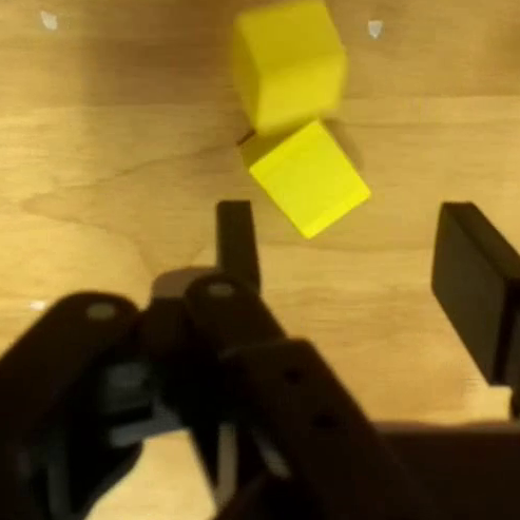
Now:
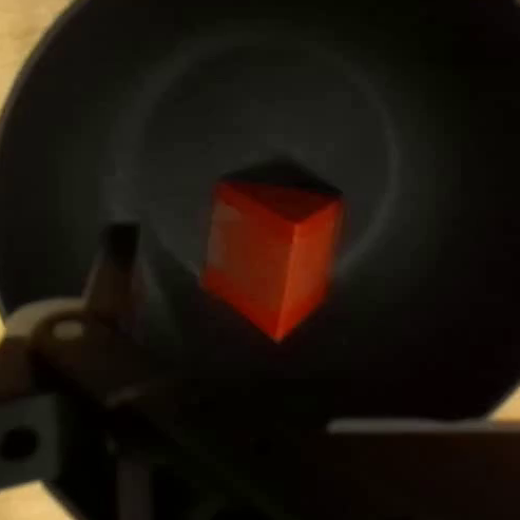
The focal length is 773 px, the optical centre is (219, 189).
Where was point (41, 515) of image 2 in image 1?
out of view
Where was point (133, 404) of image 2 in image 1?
on the gripper
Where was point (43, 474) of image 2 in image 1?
on the gripper
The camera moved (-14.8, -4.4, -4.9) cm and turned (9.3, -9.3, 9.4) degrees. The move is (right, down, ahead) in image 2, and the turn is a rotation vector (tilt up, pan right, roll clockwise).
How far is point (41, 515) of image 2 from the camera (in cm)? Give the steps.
Same point in image 1: out of view, so can't triangulate
Estimated depth ≈ 31.4 cm
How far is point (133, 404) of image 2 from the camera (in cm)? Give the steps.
Same point in image 1: it moves with the camera, so can't triangulate
Estimated depth ≈ 9.0 cm
